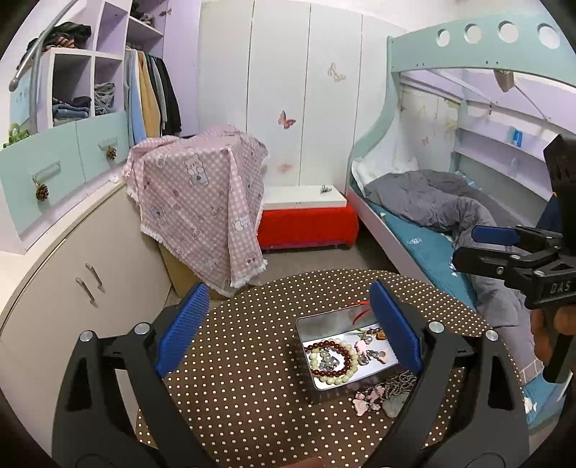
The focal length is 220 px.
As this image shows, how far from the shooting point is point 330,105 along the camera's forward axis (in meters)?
1.405

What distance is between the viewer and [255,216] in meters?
1.300

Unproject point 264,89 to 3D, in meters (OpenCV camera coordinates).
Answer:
(-0.167, -0.895, 1.303)

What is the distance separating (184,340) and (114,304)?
0.803 m

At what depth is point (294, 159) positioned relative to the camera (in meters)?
1.581

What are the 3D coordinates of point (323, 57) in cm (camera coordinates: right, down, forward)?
(23.8, -114.7, 121.8)

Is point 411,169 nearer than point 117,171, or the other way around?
point 117,171

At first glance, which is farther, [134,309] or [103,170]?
[134,309]

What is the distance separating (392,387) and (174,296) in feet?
4.064

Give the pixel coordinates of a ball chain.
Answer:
(394,405)

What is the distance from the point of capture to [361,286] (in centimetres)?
36.6

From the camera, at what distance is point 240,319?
307mm

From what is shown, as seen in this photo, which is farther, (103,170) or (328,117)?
(328,117)

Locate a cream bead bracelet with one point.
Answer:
(317, 364)

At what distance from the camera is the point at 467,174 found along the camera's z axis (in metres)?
1.575

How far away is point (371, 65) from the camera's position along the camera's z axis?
4.128ft

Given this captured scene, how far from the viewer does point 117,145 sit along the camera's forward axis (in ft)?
2.373

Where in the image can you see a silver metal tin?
(306, 325)

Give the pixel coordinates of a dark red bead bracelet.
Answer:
(347,367)

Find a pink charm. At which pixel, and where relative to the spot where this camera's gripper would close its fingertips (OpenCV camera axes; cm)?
(364, 403), offset (8.9, 17.7, 5.5)

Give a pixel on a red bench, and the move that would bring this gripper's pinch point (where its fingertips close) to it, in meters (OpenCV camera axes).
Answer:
(309, 223), offset (0.134, -0.029, 1.314)

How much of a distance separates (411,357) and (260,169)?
1.351 meters

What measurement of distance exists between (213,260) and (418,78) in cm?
192.6
